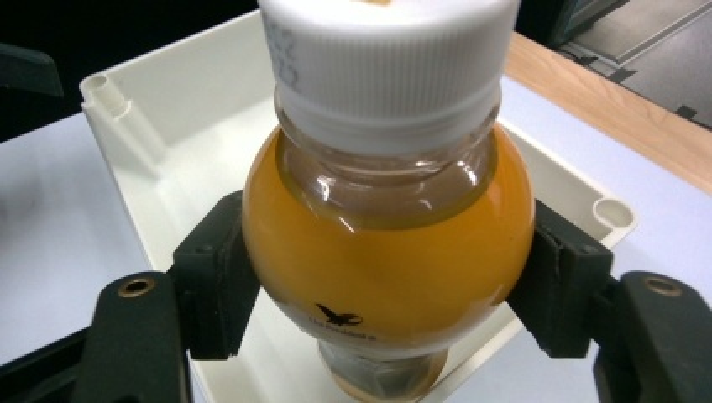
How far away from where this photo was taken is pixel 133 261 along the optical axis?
26.3 centimetres

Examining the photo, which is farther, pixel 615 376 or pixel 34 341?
pixel 34 341

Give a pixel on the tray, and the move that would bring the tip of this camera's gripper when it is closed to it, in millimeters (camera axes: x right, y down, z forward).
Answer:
(126,108), offset (-180, -76, 159)

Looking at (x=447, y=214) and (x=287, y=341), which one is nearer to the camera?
(x=447, y=214)

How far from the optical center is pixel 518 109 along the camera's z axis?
33.1 centimetres

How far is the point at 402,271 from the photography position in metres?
0.063

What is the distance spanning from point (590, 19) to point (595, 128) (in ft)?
5.079

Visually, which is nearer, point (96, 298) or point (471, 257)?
point (471, 257)

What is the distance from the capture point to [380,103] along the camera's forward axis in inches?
1.89

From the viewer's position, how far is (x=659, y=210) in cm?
25.9

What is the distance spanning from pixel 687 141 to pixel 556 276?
1.173ft

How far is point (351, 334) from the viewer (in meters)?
0.070

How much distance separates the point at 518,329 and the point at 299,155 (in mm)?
118

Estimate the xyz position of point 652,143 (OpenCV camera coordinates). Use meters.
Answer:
(0.264, -0.051, 0.322)

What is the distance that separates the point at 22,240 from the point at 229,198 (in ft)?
0.964

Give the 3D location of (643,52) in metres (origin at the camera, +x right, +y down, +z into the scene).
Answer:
(1.165, -0.598, 1.461)

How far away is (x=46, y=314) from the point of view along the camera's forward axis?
24.4cm

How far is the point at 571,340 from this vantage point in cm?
7.7

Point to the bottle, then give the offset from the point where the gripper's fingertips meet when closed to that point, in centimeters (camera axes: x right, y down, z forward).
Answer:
(387, 244), offset (-0.3, 0.1, -5.0)
